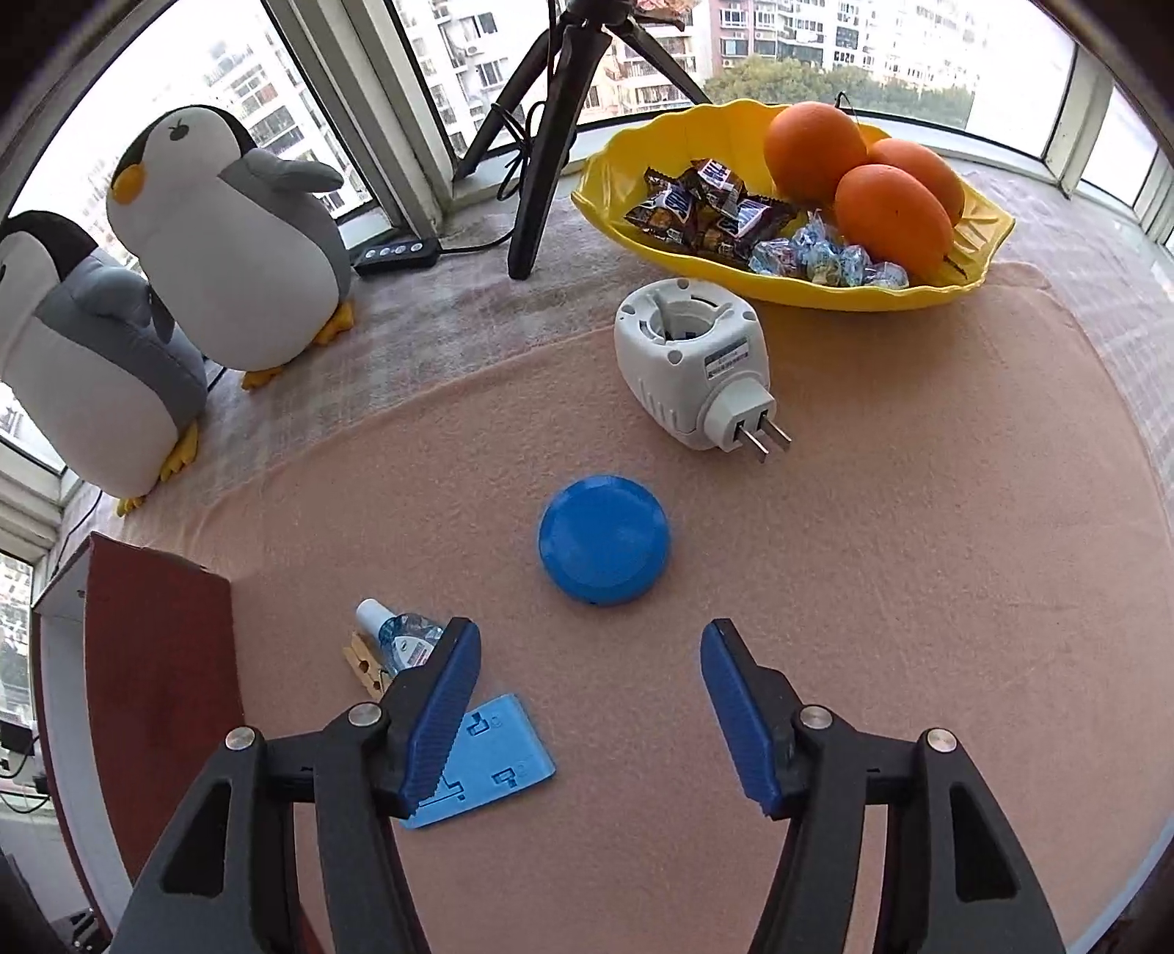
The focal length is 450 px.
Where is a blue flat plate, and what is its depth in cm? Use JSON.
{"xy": [488, 763], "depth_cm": 15.3}
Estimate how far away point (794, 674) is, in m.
0.154
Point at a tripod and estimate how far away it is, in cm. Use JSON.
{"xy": [546, 132], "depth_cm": 17.8}
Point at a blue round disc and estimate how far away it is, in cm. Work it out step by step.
Position in the image: (602, 540)
Opposite edges: (541, 519), (667, 561)
Apparent size = sqrt((667 - 541)**2 + (561 - 519)**2) = 133 px
Real size ~ 5.1 cm
Depth = focal length * real size / apparent size = 450 * 5.1 / 133 = 17.3 cm
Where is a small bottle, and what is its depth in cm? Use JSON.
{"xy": [400, 634], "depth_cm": 16.6}
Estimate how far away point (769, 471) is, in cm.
18.1
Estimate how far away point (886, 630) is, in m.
0.151
